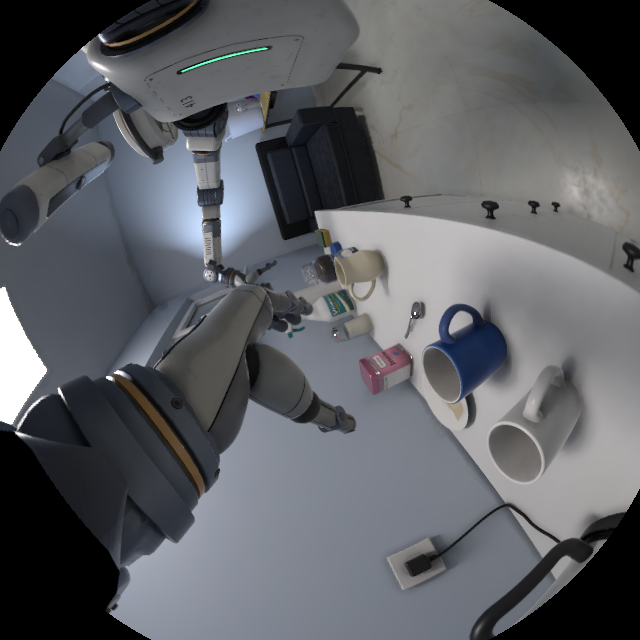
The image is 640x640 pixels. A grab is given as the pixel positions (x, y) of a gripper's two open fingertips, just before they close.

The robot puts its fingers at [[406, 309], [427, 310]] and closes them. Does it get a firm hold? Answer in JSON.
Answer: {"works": false, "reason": "slips"}

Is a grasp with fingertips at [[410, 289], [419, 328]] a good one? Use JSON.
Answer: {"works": true}

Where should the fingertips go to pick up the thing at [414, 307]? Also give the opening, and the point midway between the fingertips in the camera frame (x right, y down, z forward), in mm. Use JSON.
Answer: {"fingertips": [[411, 298], [421, 322]], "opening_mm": 52, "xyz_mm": [189, -19, 397]}

